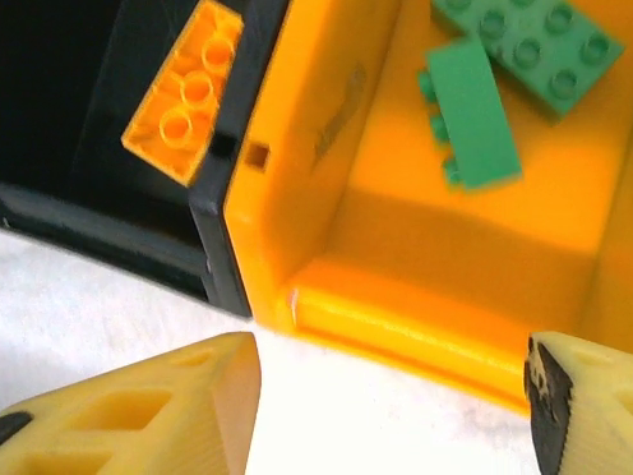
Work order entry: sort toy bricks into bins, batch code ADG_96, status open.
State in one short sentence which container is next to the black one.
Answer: The orange container is next to the black container.
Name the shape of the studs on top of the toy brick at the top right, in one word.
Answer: Round
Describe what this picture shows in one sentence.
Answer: A gripper's two yellowish fingers are held over a white surface beside a black container with an orange block in it and an orange container with green blocks in it.
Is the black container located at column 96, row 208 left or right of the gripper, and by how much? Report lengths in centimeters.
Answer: 10.5 cm to the left
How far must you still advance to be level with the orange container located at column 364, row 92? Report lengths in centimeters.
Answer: about 10.9 cm
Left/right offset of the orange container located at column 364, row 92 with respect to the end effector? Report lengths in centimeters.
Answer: 0.9 cm to the left
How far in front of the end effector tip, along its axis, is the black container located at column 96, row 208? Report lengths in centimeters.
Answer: about 8.6 cm
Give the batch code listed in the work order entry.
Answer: ADG_96
